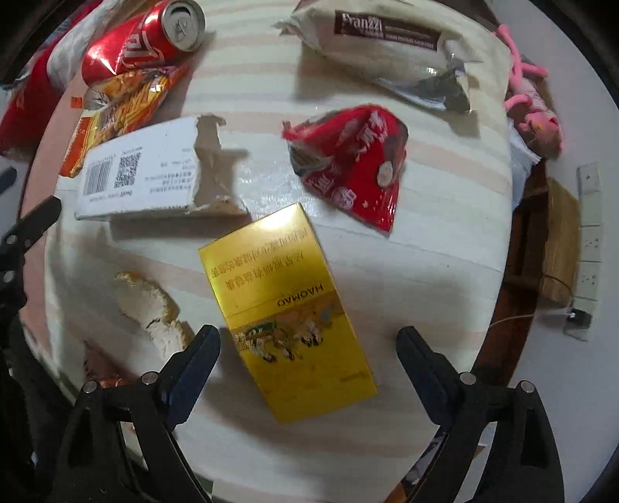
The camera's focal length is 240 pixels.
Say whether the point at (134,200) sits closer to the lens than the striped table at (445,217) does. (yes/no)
Yes
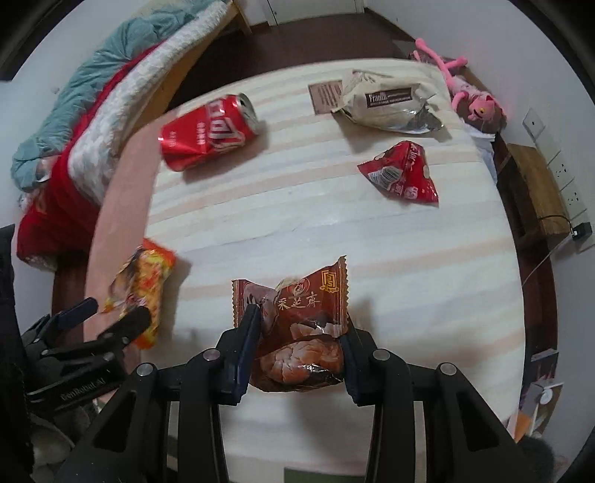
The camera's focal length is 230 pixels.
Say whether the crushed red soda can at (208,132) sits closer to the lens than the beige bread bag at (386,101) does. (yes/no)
No
